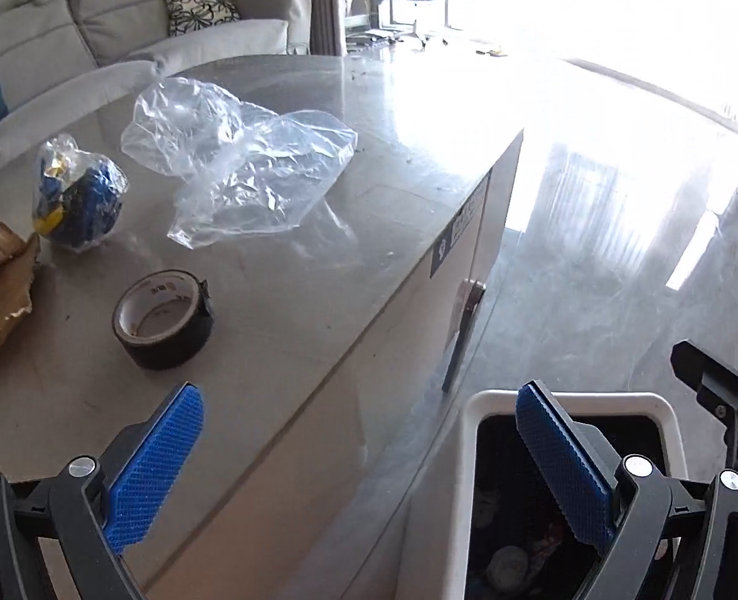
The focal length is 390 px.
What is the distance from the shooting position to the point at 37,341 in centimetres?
16.1

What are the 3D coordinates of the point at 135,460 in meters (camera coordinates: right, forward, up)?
(-0.052, 0.070, -0.037)

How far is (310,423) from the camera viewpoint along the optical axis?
0.157m

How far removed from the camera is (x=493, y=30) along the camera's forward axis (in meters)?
2.823

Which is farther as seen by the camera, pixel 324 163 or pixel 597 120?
pixel 597 120

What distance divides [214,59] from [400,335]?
1.560m

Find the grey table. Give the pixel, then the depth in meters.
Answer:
(358, 256), 0.204 meters

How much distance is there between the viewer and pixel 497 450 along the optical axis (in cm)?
30.9

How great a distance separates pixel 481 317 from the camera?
70.7 centimetres

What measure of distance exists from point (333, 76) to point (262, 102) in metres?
0.131

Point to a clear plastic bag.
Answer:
(242, 169)

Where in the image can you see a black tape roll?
(164, 320)

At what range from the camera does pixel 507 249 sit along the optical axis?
0.851 meters

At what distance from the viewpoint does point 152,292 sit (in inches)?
6.72

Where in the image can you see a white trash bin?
(669, 430)

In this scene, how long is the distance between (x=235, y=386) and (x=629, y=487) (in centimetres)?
14.2

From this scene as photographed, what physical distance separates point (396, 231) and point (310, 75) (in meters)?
0.403

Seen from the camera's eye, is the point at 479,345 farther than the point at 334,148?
Yes

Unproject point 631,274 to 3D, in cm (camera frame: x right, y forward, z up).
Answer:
(63.6, 78.2, 5.5)

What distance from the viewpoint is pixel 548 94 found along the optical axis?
5.917 ft

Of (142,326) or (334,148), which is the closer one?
(142,326)
